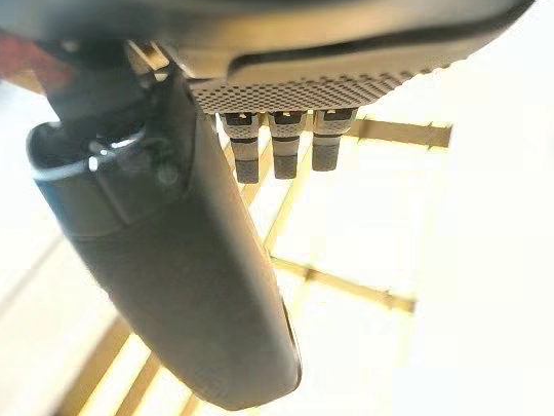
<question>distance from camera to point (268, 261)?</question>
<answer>Point (268, 261) has a depth from the camera of 89 millimetres.</answer>
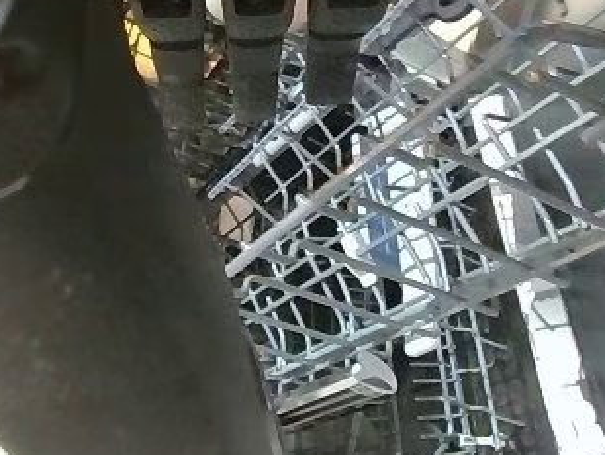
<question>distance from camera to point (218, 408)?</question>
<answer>Point (218, 408) has a depth from the camera of 78 millimetres.</answer>
